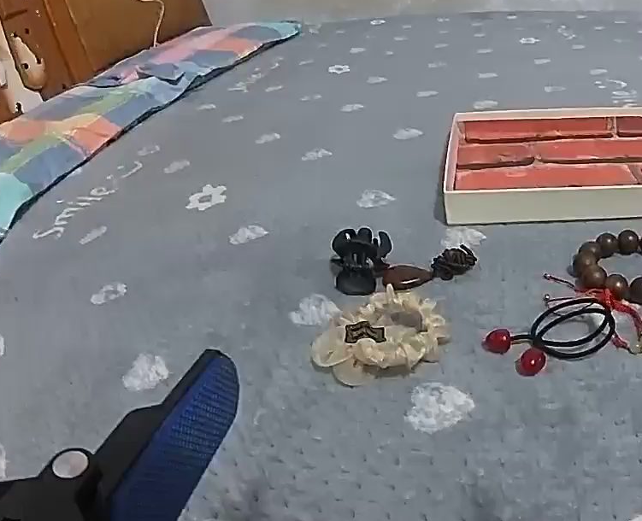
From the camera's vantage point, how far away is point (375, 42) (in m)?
1.29

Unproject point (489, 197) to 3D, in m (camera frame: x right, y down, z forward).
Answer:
(0.149, -0.055, 0.450)

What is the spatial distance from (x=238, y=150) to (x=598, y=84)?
0.61 metres

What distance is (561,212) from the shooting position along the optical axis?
0.44m

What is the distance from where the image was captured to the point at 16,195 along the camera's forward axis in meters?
0.69

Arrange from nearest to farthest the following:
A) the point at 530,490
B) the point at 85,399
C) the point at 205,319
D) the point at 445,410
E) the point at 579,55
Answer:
the point at 530,490 → the point at 445,410 → the point at 85,399 → the point at 205,319 → the point at 579,55

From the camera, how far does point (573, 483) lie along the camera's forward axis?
0.739 feet

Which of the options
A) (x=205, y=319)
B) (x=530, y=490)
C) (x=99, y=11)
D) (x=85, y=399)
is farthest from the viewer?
(x=99, y=11)

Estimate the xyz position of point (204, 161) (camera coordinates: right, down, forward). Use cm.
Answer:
(-16.8, -13.4, 73.0)

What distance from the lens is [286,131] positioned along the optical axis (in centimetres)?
78.8

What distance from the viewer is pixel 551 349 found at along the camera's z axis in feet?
1.00

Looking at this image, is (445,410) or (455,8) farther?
(455,8)

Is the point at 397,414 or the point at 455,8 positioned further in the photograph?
the point at 455,8

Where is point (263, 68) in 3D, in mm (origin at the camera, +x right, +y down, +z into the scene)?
(-152, -453, 1217)

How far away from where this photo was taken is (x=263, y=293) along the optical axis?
1.403 ft

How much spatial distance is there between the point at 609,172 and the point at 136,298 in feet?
1.62

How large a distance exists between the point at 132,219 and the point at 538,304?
462mm

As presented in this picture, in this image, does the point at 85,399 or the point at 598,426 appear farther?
the point at 85,399

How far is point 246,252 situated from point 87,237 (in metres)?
0.23

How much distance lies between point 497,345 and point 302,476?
14.5 centimetres

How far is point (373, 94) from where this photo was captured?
891 mm

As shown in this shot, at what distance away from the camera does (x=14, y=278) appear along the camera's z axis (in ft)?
1.74

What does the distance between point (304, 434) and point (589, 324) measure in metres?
0.20
